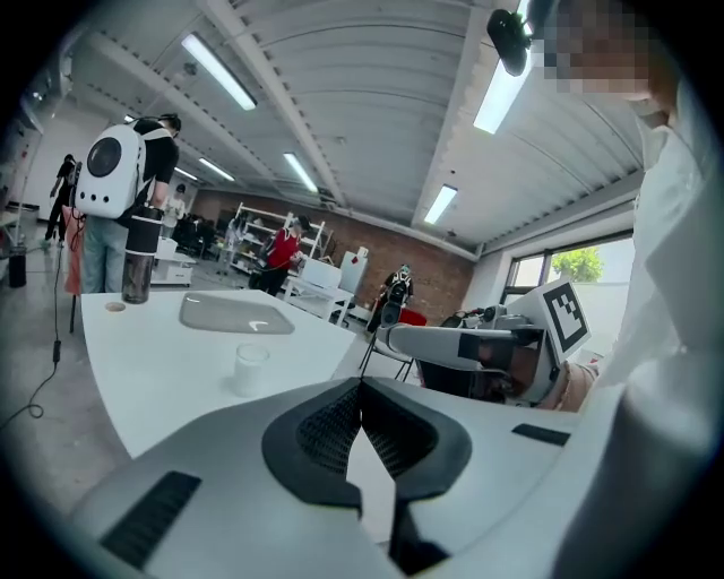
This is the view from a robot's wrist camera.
1. Which lies at a shorter distance from the camera: the dish at column 235, row 313 or pixel column 325, row 196? Tell me briefly.
Looks like the dish at column 235, row 313.
2. The cup at column 250, row 368 is how far from the camera? Tell me briefly.
I'd estimate 9.3 inches.
3. Distance of pixel column 341, row 347 from the lens? Tell me briefly.
24.9 inches or so.
